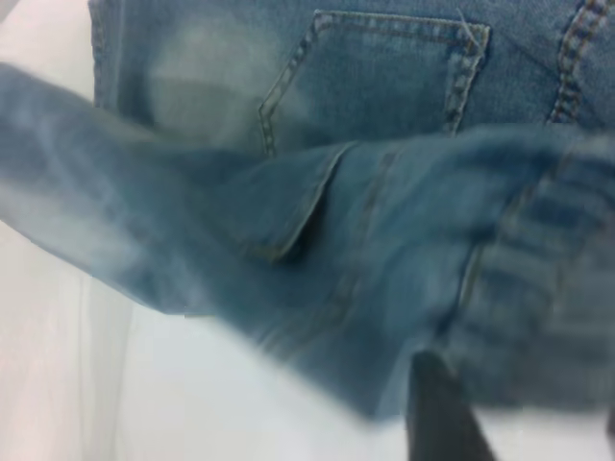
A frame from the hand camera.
Determine whether the spot at pixel (174, 359) is positioned at a distance of less than 0.7 meters from the camera.
a. No b. Yes
b
Determine whether the spot at pixel (57, 268) is positioned at a distance of less than 0.28 meters from the camera.
a. Yes b. No
b
Determine whether the spot at pixel (58, 19) is positioned at a distance of less than 1 meter from the camera.
a. No b. Yes
b
Determine whether the spot at pixel (27, 369) is positioned at a distance of less than 0.4 meters from the camera.
a. No b. Yes
a
